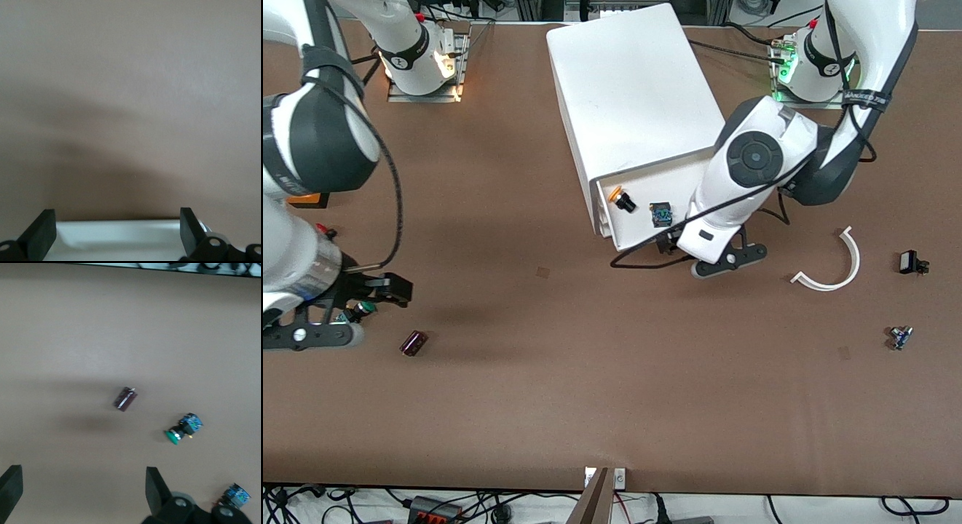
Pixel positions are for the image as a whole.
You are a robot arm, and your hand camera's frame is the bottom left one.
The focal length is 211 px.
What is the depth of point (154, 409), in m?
0.493
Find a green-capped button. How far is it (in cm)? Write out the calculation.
Position in the image: (182, 428)
Edges: (170, 440), (198, 418)
Span in pixels = sqrt((198 - 170)**2 + (440 - 418)**2) = 36 px
Actual span ~ 8.1 cm
Distance = focal length * actual span / span in pixels = 211 * 8.1 / 36 = 47.5 cm
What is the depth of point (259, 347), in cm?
47.8
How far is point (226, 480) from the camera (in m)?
0.519
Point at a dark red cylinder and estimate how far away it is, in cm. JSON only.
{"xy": [125, 398], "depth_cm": 46.5}
